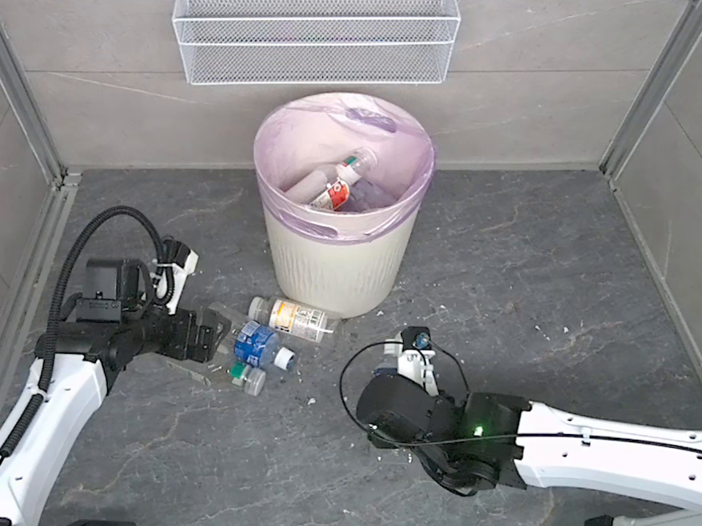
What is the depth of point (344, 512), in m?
0.81
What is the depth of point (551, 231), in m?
1.13
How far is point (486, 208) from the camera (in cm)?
117.2
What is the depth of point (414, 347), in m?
0.72
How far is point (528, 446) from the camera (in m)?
0.53
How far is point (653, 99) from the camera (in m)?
1.10
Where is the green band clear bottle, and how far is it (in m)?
(253, 380), 0.886 m
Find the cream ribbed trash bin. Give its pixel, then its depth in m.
(361, 279), 0.900 m
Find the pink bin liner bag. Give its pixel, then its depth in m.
(329, 165), 0.979 m
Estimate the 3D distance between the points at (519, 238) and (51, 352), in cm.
86.1
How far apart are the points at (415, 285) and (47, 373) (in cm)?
67.1
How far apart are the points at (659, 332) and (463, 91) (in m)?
0.54
